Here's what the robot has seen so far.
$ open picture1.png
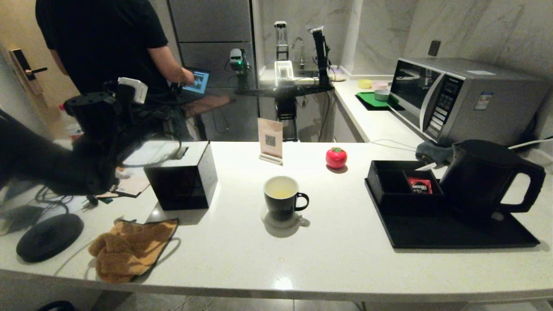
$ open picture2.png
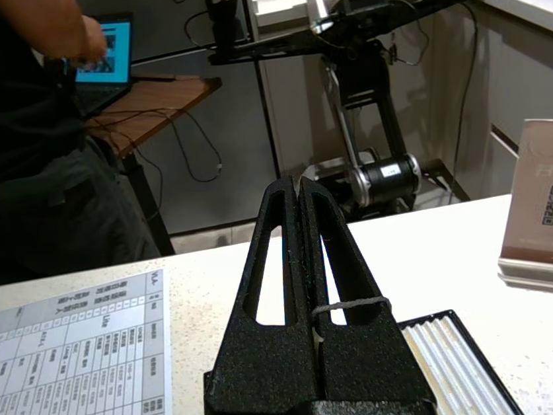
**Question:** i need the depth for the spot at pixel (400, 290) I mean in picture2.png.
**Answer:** Approximately 0.428 metres

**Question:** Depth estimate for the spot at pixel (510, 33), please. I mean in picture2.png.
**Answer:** Approximately 1.161 metres

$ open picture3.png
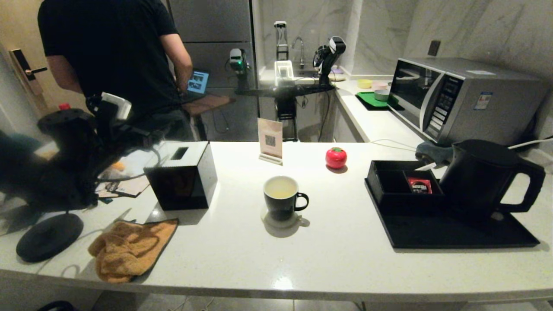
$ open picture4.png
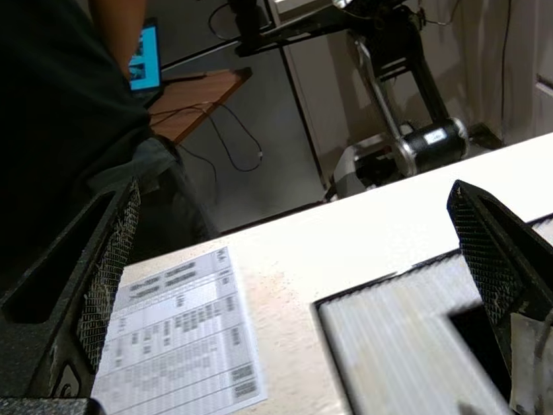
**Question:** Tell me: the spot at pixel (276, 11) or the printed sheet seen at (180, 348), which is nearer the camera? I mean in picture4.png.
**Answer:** The printed sheet seen at (180, 348)

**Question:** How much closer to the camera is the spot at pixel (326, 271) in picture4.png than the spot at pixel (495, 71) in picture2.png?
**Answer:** 0.847 metres

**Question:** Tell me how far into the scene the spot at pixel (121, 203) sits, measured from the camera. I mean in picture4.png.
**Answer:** Approximately 0.114 metres

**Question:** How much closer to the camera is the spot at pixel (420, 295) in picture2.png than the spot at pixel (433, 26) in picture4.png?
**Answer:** 1.141 metres

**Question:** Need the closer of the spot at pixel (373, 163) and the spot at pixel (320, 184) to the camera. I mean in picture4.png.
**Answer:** The spot at pixel (373, 163)

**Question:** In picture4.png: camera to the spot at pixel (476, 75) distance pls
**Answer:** Approximately 1.627 metres

